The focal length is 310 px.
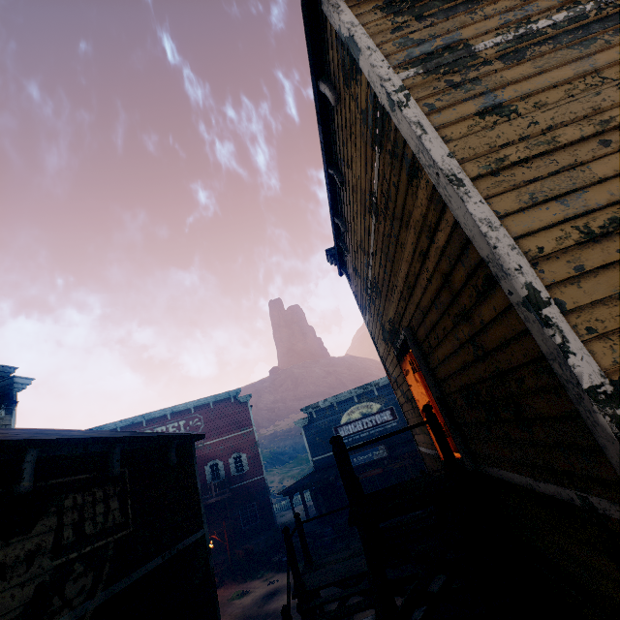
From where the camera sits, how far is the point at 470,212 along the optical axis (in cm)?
248

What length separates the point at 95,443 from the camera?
4.91m

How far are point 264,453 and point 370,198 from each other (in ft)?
210

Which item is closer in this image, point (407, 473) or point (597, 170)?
point (597, 170)

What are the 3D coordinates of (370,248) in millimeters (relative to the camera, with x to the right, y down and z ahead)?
(1205, -1224, 6168)

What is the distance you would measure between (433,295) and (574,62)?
8.31 ft

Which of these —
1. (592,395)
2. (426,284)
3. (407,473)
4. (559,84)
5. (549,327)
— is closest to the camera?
(592,395)

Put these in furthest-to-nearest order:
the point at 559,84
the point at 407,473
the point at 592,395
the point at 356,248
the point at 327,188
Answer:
1. the point at 407,473
2. the point at 356,248
3. the point at 327,188
4. the point at 559,84
5. the point at 592,395

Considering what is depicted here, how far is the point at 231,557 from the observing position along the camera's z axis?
20203 mm

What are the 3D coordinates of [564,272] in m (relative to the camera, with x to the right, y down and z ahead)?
(1.82, -0.27, 2.22)

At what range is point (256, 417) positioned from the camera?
79062 mm

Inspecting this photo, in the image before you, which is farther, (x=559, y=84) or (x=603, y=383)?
(x=559, y=84)

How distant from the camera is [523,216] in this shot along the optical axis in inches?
95.7

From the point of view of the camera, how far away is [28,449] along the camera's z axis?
3.96 m

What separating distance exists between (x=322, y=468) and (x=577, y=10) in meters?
25.6

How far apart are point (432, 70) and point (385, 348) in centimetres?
658

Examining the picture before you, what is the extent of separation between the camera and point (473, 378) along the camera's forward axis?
3.54 meters

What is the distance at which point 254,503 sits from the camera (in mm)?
25969

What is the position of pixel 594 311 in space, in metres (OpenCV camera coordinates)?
(1.93, 0.01, 2.10)

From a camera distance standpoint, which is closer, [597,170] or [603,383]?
[603,383]

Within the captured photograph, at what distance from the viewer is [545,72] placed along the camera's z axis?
293cm

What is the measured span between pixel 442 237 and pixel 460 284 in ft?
1.63

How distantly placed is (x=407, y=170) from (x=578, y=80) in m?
1.61
